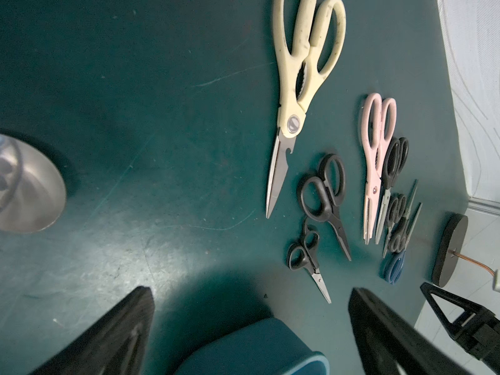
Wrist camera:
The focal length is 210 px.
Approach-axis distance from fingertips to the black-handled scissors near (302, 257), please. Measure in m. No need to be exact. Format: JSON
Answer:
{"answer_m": 0.12}
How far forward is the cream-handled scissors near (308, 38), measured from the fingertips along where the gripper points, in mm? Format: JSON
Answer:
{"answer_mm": 144}
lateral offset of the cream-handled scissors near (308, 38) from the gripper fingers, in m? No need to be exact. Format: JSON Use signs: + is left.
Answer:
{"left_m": -0.05}
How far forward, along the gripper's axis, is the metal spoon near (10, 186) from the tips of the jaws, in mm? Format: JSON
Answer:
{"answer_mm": 23}
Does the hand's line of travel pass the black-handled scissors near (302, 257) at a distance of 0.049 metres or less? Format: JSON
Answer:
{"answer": false}
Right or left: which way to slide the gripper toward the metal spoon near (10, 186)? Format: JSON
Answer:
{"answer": "left"}
